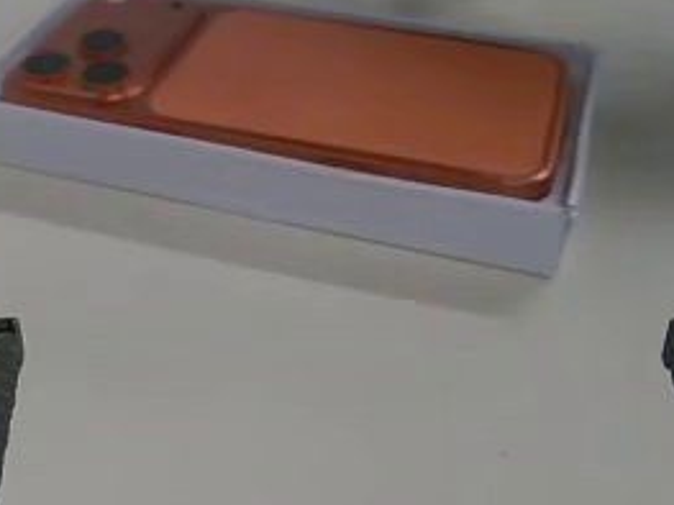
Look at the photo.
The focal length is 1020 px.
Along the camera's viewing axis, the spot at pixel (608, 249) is 26.6 centimeters out.
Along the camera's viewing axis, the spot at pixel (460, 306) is 24.6 centimeters out.
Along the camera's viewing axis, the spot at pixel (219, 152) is 26.2 centimeters out.
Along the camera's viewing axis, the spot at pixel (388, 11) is 36.9 centimeters out.
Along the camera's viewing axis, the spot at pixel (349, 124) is 27.0 centimeters out.
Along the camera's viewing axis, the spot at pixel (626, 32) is 36.5 centimeters out.
